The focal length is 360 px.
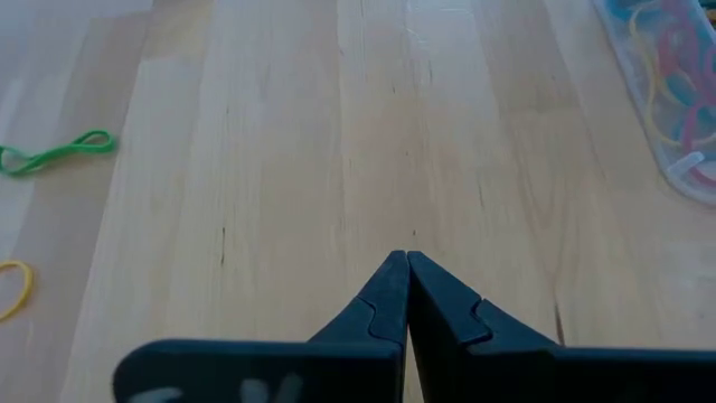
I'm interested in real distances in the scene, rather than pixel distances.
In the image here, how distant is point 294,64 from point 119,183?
0.130 metres

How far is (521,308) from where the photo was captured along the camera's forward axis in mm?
170

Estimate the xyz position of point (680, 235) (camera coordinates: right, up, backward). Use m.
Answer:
(0.157, -0.015, -0.176)

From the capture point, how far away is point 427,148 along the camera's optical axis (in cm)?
20.7

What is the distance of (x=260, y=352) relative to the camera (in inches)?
1.38

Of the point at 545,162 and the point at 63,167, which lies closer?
the point at 545,162

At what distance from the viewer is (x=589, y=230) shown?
18.1 cm

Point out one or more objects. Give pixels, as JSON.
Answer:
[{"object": "green band", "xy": [56, 151]}]

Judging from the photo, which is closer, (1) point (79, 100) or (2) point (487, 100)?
(2) point (487, 100)

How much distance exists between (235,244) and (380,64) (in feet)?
0.469

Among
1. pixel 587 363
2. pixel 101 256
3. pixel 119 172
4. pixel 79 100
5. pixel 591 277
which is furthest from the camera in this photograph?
pixel 79 100

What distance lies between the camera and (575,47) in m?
0.226

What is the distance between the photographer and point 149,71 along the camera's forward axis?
247 millimetres

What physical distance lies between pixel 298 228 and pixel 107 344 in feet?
0.358

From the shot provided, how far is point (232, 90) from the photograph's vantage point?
0.769 ft

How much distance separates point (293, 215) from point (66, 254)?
128 millimetres

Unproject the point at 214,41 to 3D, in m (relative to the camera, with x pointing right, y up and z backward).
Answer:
(-0.103, 0.115, -0.252)

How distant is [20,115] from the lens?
9.44 inches
